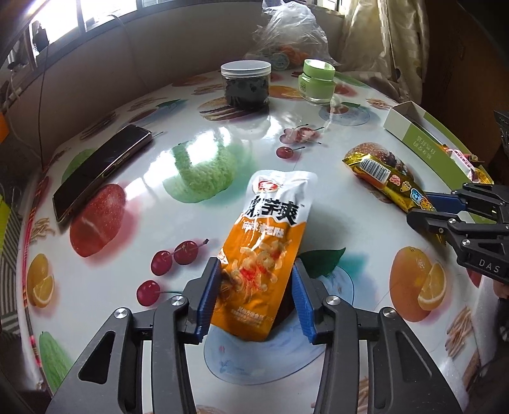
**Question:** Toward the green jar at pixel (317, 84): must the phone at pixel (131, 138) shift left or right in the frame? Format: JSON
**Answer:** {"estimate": "right"}

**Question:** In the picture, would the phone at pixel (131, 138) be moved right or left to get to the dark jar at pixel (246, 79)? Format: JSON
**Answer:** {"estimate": "right"}

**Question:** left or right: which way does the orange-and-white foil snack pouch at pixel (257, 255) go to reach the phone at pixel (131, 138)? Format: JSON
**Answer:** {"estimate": "left"}

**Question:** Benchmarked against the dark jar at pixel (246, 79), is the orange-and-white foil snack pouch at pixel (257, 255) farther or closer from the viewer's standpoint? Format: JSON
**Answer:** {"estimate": "closer"}

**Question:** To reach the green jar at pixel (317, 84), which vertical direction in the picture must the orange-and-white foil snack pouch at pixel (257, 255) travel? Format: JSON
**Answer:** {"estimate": "up"}

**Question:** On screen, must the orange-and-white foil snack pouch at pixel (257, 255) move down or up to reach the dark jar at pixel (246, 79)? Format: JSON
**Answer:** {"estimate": "up"}

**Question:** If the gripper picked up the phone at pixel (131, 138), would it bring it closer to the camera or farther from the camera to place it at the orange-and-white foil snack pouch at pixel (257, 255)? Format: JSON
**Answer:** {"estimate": "closer"}

